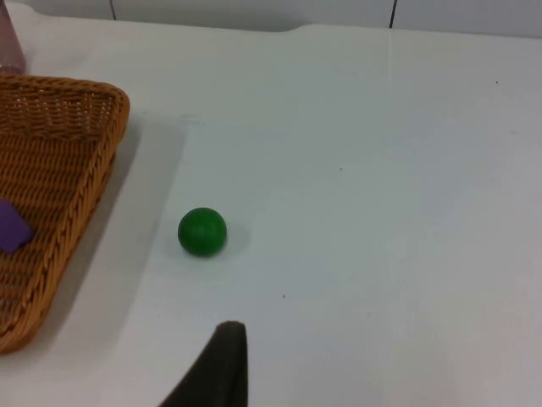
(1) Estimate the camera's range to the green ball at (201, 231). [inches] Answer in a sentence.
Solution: That's 17.9 in.
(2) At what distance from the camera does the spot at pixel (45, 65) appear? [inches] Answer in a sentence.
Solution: Its depth is about 26.7 in.
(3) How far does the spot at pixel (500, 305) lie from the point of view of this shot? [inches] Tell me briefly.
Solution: About 17.6 in.
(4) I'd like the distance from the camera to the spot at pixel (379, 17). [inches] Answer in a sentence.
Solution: The depth is 29.0 in.
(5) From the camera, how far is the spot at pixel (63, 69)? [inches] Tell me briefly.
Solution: 26.5 in from the camera.
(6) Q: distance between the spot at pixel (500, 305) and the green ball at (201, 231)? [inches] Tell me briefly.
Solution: Close to 10.5 in.
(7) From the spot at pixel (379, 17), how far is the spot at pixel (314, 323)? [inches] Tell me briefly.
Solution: Around 19.5 in, point to point.
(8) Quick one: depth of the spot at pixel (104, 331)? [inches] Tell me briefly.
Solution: Estimated at 16.9 in.
